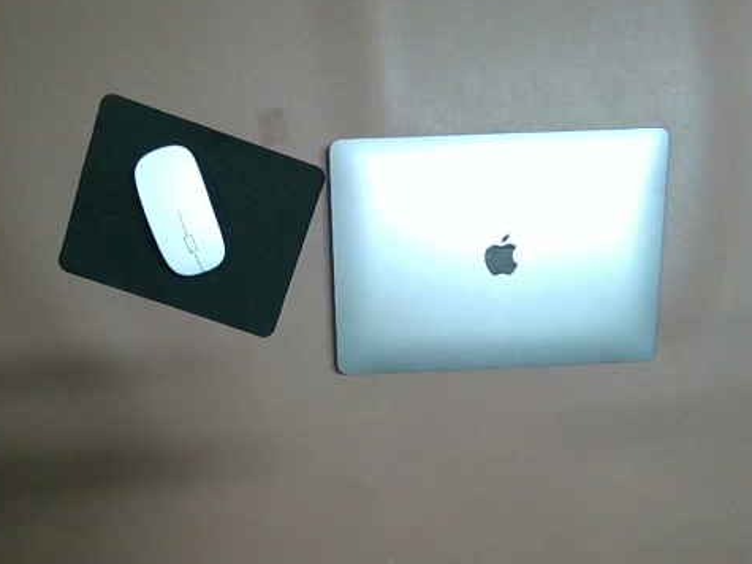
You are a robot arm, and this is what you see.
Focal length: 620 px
Q: Would you advise leaving a bigger empty area for the laptop at (x=489, y=251) than for the white mouse at (x=170, y=179) on a desk?
1: no 2: yes
A: 2
Q: Cutting the photo along a vertical line between the white mouse at (x=170, y=179) and the laptop at (x=489, y=251), which half, left or right, would the white mouse at (x=170, y=179) end up in?
1: right 2: left
A: 2
Q: Left or right: which direction should I push the white mouse at (x=170, y=179) to close its gap with the photo's centre line?
1: left 2: right
A: 2
Q: If both were equally far from the lens, would the white mouse at (x=170, y=179) block more of the view behind it than the laptop at (x=489, y=251)?
1: no 2: yes
A: 1
